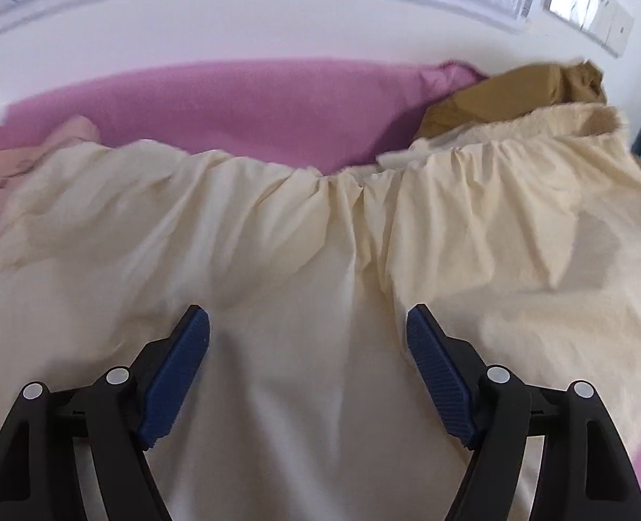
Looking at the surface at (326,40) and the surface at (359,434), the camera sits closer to the surface at (359,434).
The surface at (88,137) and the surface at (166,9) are 11 centimeters apart.
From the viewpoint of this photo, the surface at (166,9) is 17 centimeters away.
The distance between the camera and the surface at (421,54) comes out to 26 centimeters.
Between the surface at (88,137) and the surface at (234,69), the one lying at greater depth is the surface at (234,69).
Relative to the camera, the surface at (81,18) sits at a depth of 14 centimeters.
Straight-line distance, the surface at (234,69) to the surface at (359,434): 26 centimeters.
